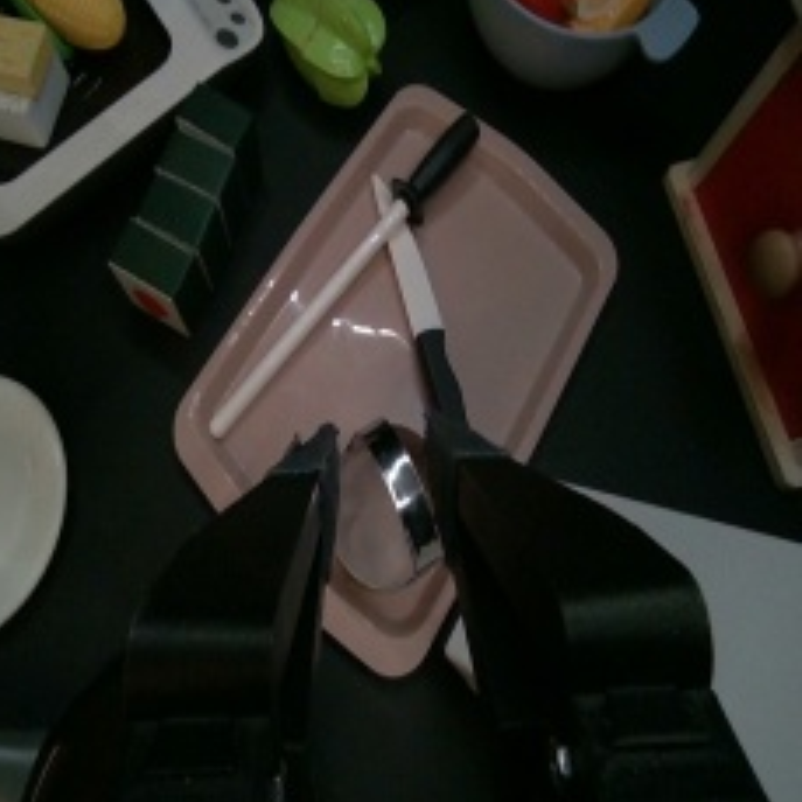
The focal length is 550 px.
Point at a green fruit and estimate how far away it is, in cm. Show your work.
Pixel: (334, 33)
Edges: (270, 15), (380, 60)
Span in pixels = √((380 − 270)² + (60 − 15)²) = 119 px
True span ≈ 6.9 cm
Depth = focal length × true span ÷ span in pixels = 550 × 6.9 ÷ 119 = 31.9 cm
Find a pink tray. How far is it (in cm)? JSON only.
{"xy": [555, 267], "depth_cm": 31.2}
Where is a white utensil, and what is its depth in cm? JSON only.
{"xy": [320, 313], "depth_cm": 29.4}
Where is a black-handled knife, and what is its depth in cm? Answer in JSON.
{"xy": [425, 173], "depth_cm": 30.6}
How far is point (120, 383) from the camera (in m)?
0.290
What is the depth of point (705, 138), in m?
0.341
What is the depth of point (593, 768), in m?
0.066
